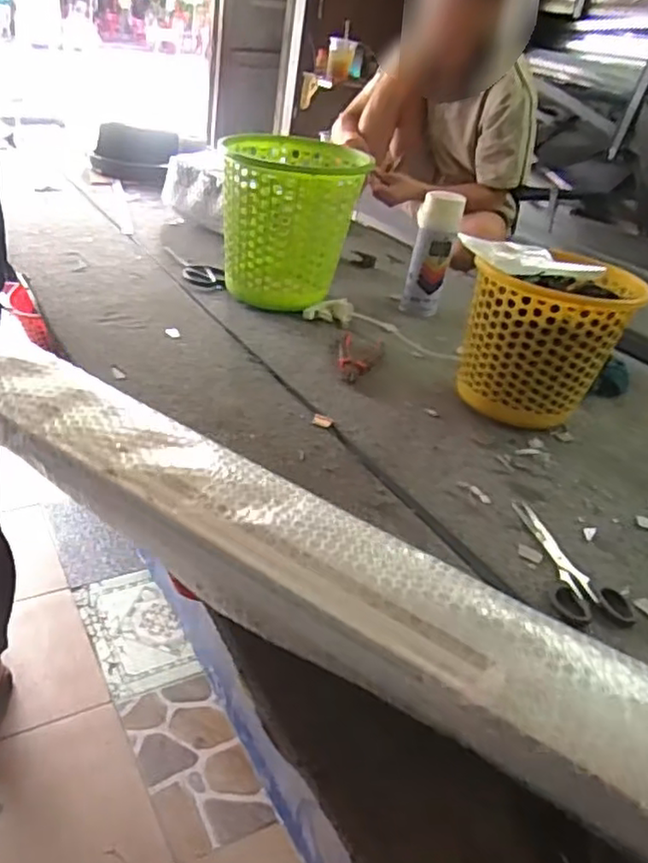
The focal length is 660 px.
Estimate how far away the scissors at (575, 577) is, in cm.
66.4
